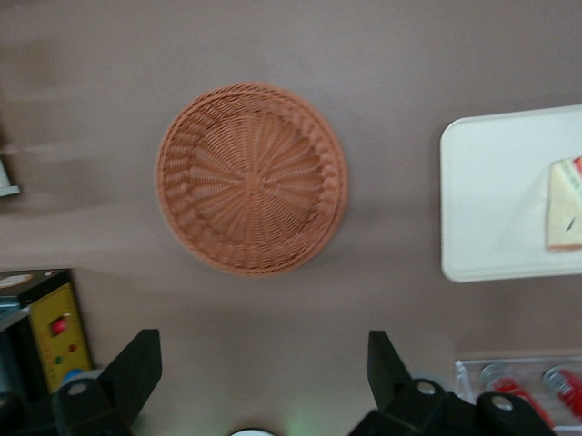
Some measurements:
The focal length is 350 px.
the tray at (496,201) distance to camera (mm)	562
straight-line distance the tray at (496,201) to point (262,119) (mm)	394
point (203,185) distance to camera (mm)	582
